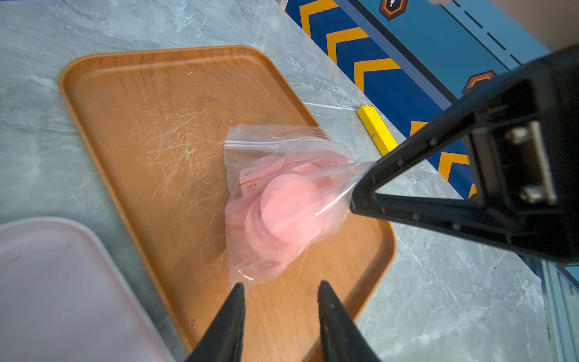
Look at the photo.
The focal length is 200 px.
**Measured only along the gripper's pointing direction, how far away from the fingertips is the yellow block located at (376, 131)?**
Approx. 9.8 inches.

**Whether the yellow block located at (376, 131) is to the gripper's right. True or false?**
True.

